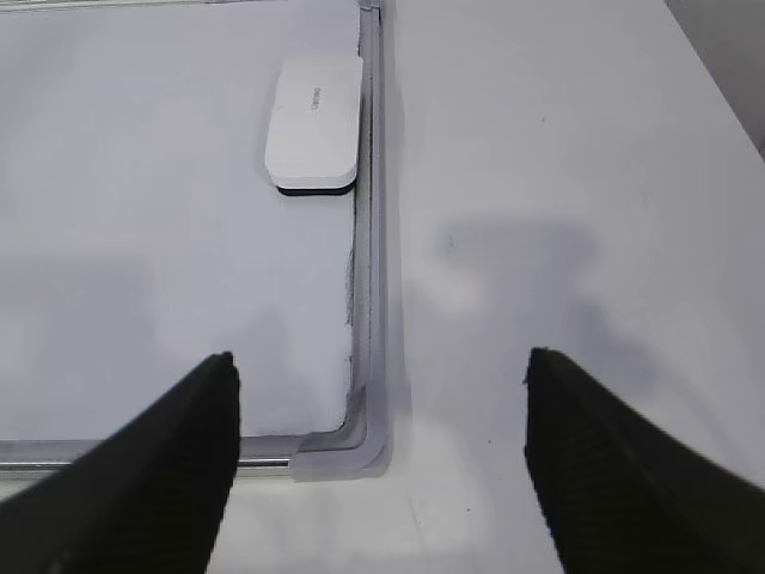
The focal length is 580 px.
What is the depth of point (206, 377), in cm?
10.3
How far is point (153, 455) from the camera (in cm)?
7.9
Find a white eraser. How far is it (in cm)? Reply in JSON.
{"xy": [312, 148], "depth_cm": 38.5}
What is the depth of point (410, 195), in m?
0.40
